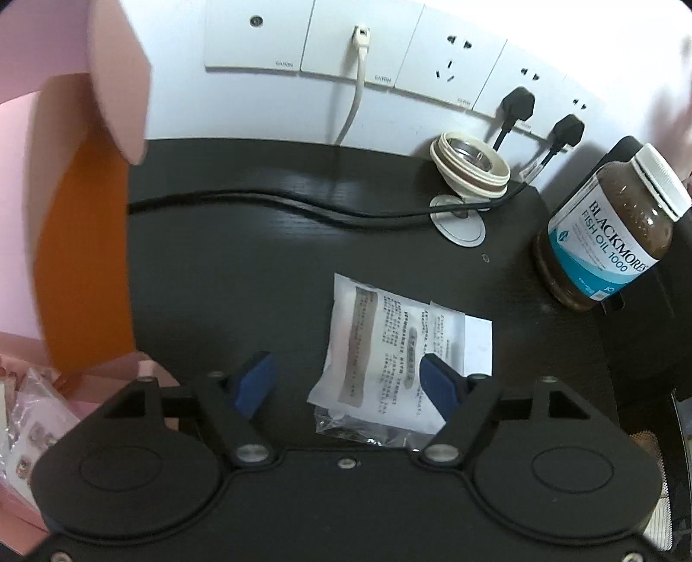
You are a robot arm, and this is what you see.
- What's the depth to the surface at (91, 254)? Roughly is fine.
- 7 centimetres
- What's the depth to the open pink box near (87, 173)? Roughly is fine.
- 6 centimetres
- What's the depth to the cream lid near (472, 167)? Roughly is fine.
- 26 centimetres
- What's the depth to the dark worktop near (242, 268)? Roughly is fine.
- 21 centimetres
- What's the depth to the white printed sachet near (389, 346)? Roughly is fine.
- 19 centimetres
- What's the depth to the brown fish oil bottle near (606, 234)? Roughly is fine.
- 19 centimetres
